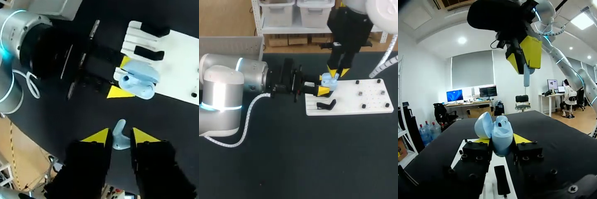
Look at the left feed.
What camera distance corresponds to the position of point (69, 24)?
1.161ft

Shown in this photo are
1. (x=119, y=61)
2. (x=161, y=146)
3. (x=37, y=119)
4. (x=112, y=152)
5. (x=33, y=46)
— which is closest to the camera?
(x=161, y=146)

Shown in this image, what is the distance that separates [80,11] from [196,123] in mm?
451

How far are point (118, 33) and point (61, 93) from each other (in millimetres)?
231

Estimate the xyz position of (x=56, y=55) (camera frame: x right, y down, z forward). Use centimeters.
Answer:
(-5.7, -5.3, 15.7)

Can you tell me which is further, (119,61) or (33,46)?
(119,61)

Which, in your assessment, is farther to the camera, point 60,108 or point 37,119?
point 37,119

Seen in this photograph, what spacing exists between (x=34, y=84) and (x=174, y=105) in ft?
1.41

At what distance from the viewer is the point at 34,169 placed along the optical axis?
1.76m

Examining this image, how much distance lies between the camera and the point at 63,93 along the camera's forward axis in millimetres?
380

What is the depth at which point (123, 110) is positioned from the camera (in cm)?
32.3

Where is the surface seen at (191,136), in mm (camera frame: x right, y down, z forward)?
(223, 103, 268)

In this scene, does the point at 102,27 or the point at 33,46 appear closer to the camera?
the point at 33,46

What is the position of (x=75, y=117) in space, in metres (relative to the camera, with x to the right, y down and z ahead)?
(-0.071, 0.053, 0.375)

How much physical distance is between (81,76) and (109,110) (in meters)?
0.16

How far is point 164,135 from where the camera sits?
0.29 meters

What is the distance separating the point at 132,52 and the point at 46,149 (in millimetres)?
436

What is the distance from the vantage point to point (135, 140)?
0.09 metres

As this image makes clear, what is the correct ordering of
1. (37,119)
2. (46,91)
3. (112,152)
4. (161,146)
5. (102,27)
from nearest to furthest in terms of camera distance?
(161,146)
(102,27)
(112,152)
(46,91)
(37,119)

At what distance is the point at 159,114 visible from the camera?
29.2 centimetres

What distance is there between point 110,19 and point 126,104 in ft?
0.74

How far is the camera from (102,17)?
31.5 centimetres

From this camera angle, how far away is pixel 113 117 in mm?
334
